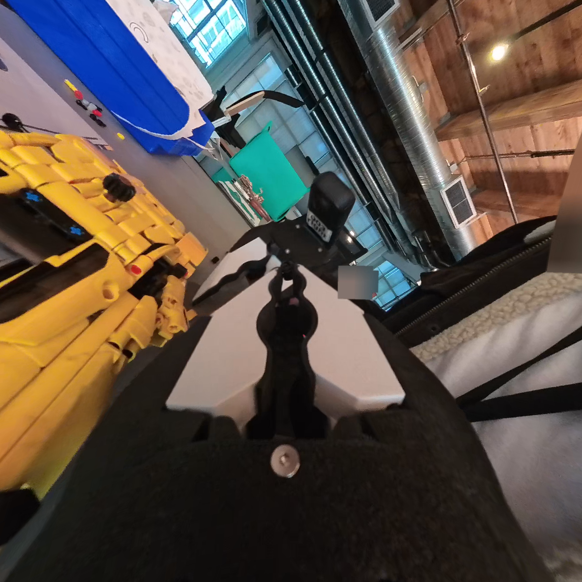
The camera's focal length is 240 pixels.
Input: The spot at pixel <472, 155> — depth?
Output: 3.61m
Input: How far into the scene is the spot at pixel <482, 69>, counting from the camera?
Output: 2.77m
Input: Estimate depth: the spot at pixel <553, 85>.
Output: 2.28m
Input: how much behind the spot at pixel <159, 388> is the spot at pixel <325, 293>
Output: 0.04m
